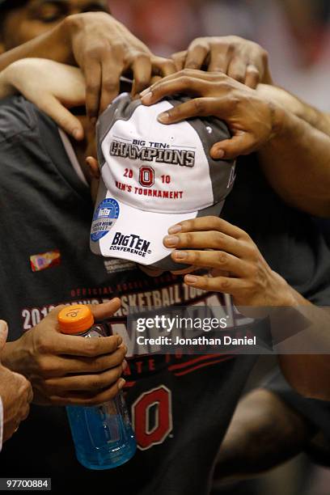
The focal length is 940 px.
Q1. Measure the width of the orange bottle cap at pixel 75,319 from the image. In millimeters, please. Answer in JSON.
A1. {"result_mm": 39}

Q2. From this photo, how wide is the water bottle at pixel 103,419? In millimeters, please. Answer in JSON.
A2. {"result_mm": 75}

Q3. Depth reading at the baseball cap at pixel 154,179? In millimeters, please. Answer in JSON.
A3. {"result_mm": 1177}

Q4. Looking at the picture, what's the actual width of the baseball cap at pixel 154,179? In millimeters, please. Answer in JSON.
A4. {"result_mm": 165}

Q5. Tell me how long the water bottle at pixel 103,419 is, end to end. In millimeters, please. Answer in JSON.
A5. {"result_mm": 215}

